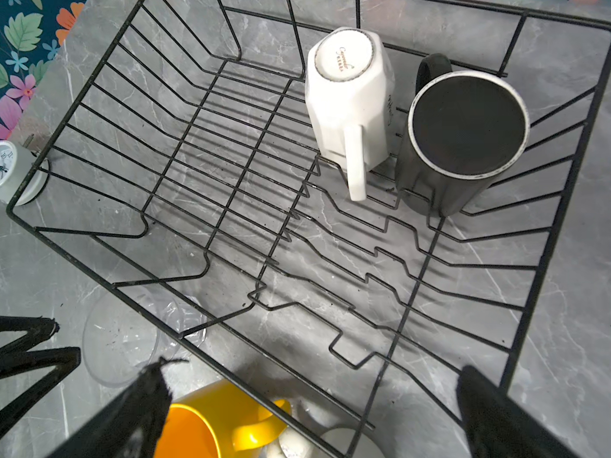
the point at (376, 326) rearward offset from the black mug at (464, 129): 7.8 cm
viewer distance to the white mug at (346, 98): 21.5 cm
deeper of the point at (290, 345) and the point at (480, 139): the point at (290, 345)
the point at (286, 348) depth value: 32.0 cm
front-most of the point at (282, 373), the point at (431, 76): the point at (431, 76)
